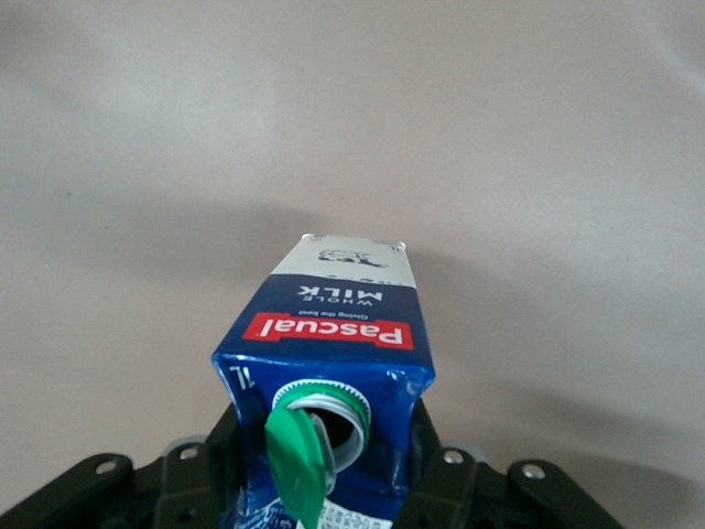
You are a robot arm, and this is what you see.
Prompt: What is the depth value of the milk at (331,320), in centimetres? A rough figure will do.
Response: I'd estimate 15 centimetres.

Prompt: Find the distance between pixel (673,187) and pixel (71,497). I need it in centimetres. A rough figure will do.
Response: 51 centimetres or so.

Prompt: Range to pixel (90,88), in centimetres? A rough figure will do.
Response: I'd say 41 centimetres.

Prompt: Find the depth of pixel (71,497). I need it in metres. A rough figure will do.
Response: Around 0.09 metres.

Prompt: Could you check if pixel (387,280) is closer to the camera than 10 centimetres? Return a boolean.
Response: False

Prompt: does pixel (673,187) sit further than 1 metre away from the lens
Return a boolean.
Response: False

